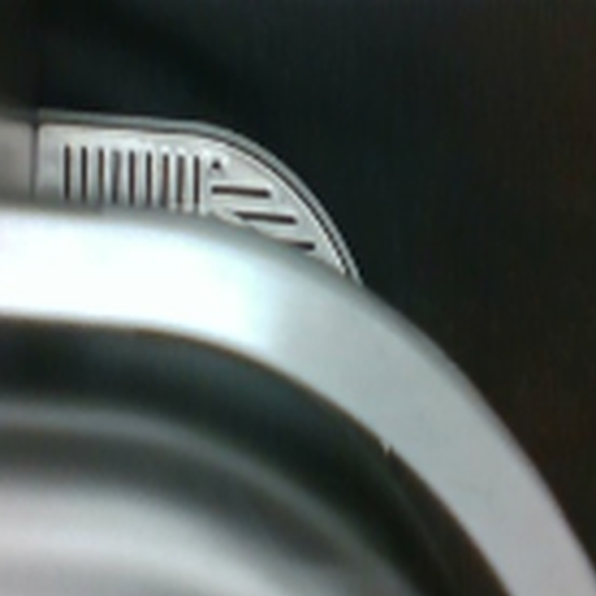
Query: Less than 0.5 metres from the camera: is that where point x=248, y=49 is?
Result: yes
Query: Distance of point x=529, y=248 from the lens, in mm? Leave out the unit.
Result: 403
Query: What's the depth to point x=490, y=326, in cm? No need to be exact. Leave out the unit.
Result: 40
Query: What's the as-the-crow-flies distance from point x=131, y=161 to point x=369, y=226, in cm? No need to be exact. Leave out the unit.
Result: 9
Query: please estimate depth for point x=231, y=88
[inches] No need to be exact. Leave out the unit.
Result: 15
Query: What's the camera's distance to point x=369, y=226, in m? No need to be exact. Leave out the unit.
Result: 0.40
